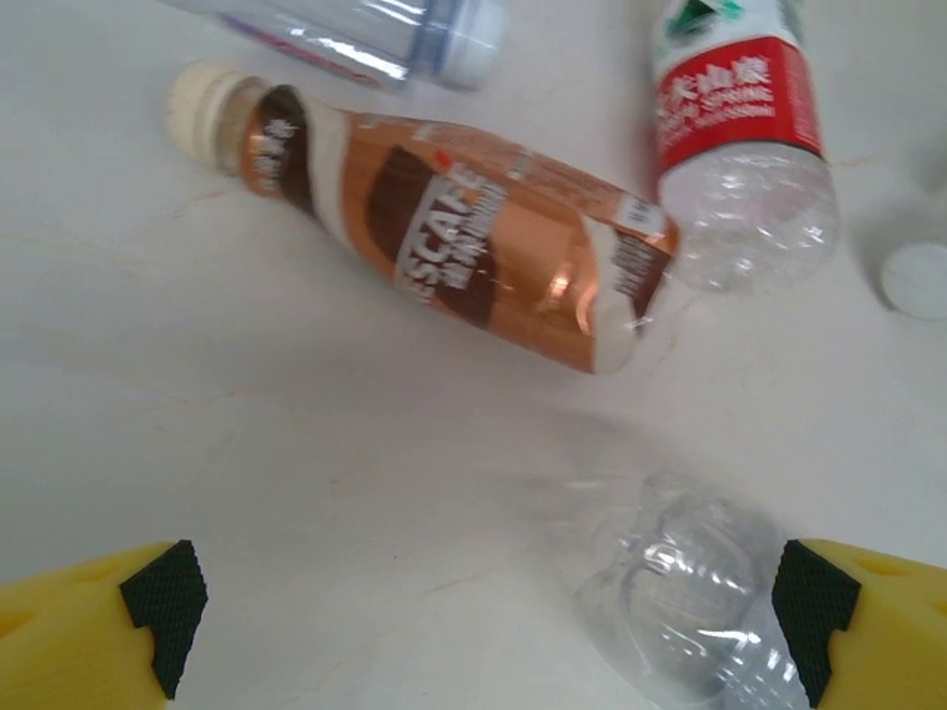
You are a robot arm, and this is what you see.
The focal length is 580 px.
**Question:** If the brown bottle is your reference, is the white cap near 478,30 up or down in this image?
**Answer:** up

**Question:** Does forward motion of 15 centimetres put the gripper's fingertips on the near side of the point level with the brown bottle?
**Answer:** nope

